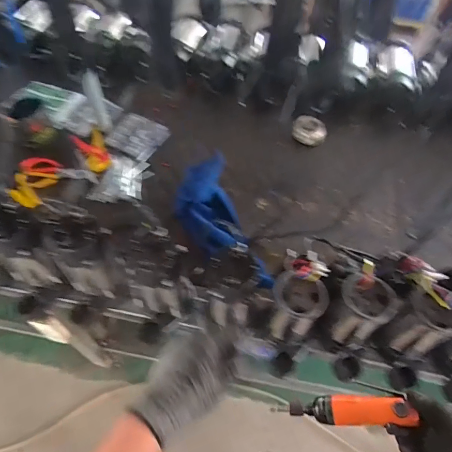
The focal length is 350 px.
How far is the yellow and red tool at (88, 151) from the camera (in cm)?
109.8
